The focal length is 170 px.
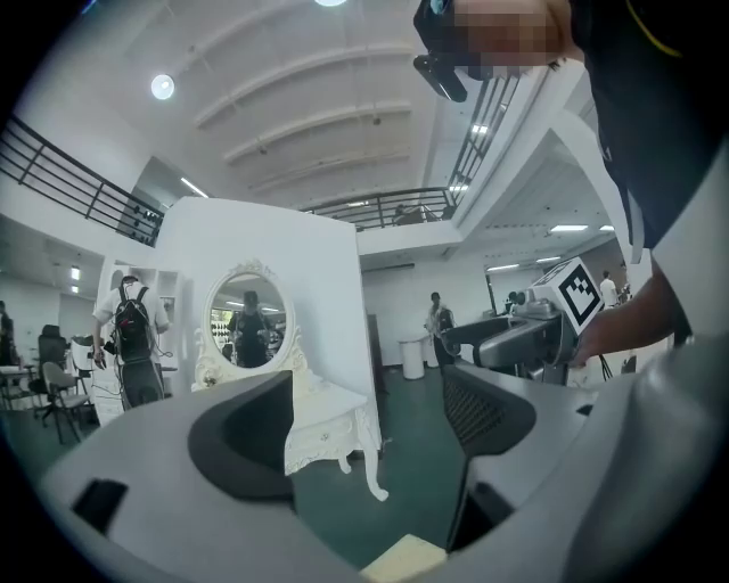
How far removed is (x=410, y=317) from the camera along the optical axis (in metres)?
3.829

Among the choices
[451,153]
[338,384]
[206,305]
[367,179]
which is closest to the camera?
[206,305]

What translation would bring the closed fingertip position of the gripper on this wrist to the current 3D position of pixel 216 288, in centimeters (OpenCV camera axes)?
(-83.4, -4.6, 69.5)

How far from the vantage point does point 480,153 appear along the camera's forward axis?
177.3cm

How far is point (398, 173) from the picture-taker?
4727 millimetres

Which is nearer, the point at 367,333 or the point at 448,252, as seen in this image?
the point at 367,333

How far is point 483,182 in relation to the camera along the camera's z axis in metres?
1.701

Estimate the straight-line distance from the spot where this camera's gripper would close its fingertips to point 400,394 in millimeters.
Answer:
2844

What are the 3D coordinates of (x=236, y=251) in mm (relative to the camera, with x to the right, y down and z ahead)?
(-1283, -369, 1500)

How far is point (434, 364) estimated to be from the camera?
3.363 meters

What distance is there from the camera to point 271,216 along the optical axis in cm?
156.1

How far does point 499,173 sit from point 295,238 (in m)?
2.322

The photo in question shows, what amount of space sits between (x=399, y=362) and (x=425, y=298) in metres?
1.589

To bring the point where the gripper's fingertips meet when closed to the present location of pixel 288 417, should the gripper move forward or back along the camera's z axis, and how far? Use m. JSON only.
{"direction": "back", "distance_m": 0.040}

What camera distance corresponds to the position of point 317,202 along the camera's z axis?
215.31 inches

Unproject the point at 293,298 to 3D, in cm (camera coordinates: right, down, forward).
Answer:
(-57.4, 9.5, 136.0)

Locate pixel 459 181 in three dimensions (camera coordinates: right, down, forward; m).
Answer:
(1.757, -1.931, 2.607)

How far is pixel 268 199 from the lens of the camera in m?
4.886

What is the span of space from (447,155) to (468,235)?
2.398 meters

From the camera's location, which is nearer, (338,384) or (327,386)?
(327,386)

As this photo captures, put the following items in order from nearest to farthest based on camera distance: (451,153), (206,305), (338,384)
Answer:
(206,305) → (338,384) → (451,153)

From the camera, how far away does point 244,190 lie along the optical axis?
163.48 inches

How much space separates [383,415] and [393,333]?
82.37 inches

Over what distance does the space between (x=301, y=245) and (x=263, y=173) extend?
4.374 m

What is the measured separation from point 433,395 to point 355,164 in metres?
5.620

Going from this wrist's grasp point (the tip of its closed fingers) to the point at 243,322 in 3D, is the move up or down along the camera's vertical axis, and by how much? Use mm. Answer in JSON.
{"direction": "down", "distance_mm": 181}

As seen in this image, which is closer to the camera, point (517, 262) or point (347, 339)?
point (347, 339)
